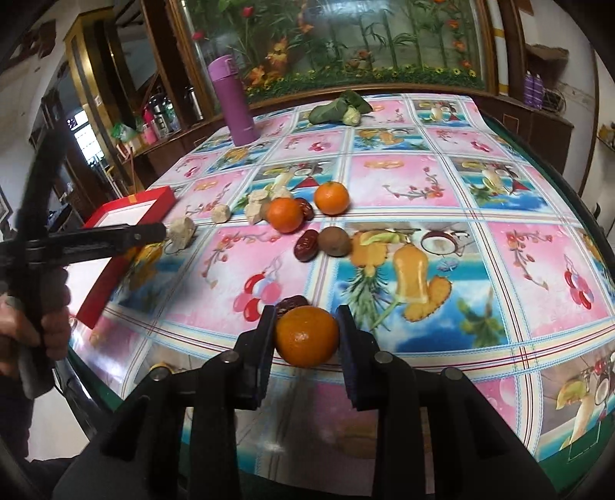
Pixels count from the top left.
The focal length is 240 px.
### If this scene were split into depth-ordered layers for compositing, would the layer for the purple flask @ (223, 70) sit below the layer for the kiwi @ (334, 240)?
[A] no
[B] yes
[B] yes

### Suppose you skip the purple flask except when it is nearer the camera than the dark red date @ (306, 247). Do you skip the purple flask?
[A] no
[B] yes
[B] yes

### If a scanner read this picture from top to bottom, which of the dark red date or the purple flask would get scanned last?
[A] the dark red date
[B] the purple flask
[A] the dark red date

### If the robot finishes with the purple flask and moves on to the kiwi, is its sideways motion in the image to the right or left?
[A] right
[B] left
[A] right

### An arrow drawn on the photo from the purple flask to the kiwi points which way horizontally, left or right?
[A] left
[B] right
[B] right

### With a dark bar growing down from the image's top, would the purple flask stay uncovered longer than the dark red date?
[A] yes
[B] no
[B] no

